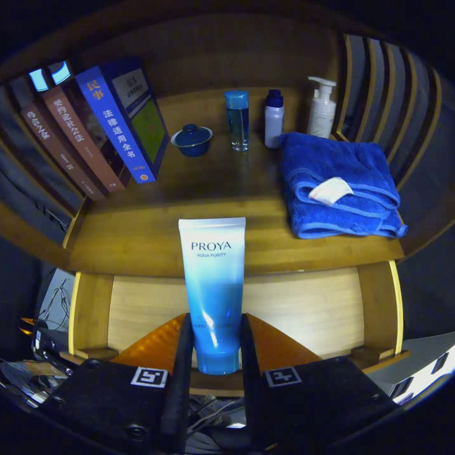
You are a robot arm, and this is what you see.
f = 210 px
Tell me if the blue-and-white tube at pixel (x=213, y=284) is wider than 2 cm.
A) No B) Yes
B
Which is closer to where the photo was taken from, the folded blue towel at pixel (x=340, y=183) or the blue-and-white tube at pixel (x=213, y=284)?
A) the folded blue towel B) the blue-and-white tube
B
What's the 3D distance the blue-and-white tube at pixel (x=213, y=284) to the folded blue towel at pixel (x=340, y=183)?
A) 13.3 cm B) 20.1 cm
B
